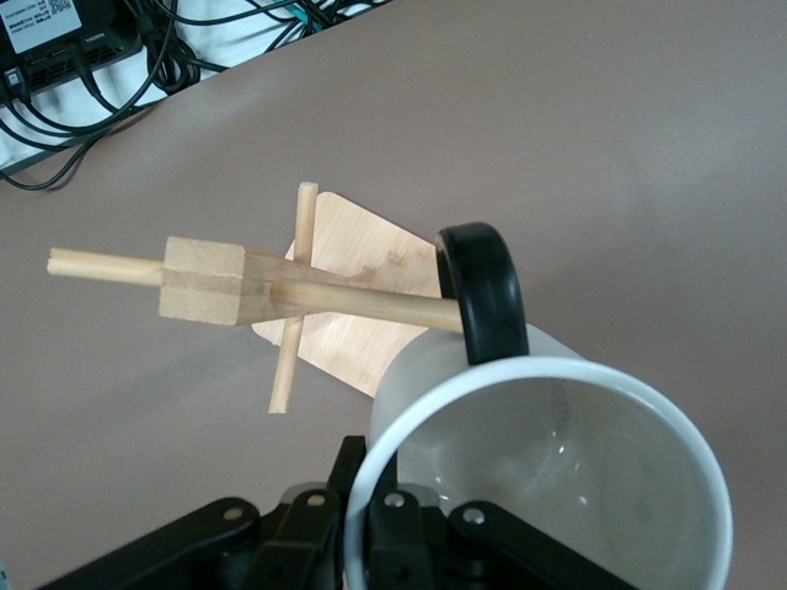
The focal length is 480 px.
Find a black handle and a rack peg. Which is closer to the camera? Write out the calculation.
Black handle: at (487, 289), depth ≈ 12.4 cm
Rack peg: at (357, 300), depth ≈ 16.4 cm
Comparison: 12.4 < 16.4
Closer: black handle
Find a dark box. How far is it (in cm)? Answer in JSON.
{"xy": [60, 37], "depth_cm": 47.0}
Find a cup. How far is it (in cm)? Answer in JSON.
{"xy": [567, 479], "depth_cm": 18.0}
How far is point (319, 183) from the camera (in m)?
0.49
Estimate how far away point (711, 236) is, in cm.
46.6
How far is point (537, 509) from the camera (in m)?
0.18
